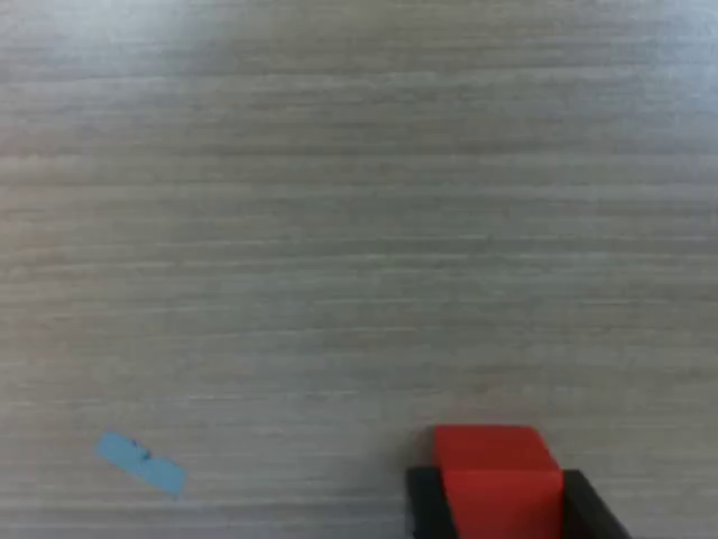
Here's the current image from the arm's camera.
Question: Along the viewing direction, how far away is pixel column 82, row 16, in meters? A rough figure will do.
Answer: 0.15 meters.

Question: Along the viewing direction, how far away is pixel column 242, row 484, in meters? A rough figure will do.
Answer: 0.17 meters.

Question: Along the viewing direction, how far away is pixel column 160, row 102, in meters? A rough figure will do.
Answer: 0.16 meters.

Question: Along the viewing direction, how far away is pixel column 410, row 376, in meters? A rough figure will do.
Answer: 0.17 meters.

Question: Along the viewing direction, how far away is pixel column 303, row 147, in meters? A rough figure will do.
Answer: 0.16 meters.

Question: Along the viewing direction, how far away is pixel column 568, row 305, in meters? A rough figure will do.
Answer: 0.17 meters.

